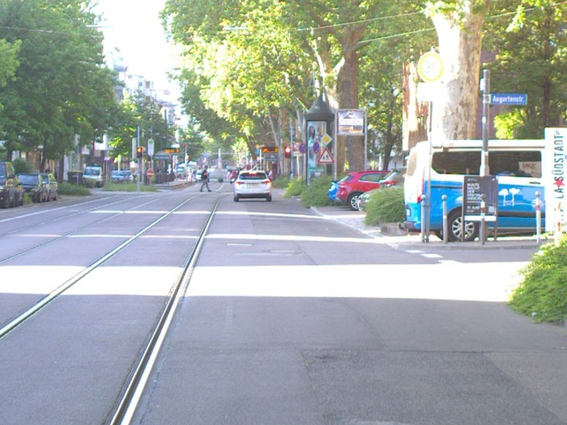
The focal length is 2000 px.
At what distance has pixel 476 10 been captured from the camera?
51466 millimetres

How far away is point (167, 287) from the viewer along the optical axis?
24.7 m

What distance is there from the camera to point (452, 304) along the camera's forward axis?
21759 mm

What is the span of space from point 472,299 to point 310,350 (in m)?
6.25

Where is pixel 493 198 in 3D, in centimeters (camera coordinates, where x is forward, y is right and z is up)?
(3882, 406, 27)

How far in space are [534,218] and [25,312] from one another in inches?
834

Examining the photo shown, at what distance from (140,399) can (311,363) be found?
249cm

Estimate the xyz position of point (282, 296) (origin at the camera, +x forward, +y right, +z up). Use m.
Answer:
(22.94, -0.01, -0.96)

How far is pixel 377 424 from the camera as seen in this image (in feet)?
38.7

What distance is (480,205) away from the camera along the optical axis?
38.8 metres

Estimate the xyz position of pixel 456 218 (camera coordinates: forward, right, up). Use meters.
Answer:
(40.10, 3.47, -0.11)

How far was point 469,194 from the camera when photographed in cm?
4012

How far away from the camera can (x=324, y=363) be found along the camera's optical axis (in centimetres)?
1556

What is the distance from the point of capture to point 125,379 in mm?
14369

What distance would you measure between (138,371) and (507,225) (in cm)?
2599

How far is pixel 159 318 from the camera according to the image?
19.8 metres
